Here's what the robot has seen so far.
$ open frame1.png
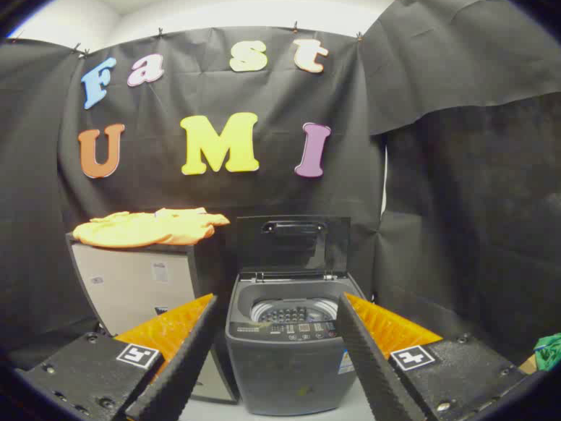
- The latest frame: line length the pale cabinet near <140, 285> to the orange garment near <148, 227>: 155 mm
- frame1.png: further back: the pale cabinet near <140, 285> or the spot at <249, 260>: The spot at <249, 260>
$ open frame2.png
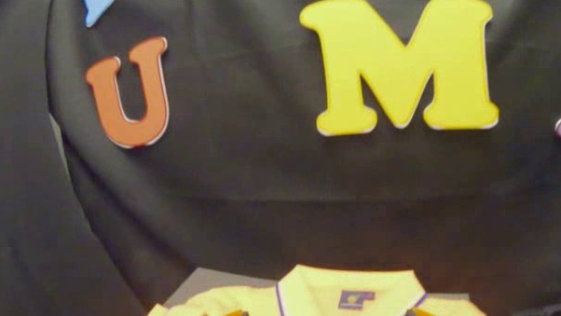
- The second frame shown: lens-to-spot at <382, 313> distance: 238 mm
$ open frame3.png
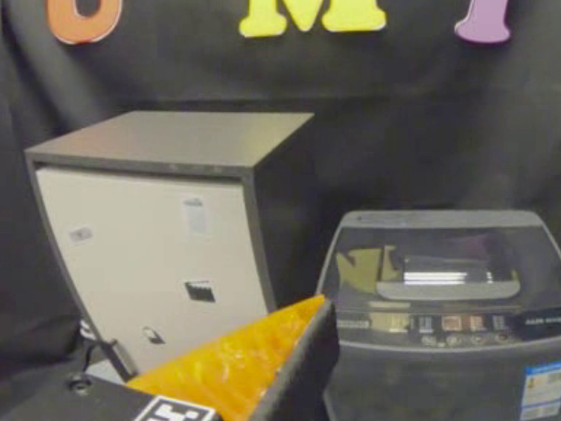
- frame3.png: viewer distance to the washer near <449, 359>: 535 mm
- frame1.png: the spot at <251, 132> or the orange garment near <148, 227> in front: The orange garment near <148, 227>
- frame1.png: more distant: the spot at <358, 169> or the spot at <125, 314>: The spot at <358, 169>
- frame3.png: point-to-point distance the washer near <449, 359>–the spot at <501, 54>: 839 mm
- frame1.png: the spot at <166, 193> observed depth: 1003 mm
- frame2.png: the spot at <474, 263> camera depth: 599 mm
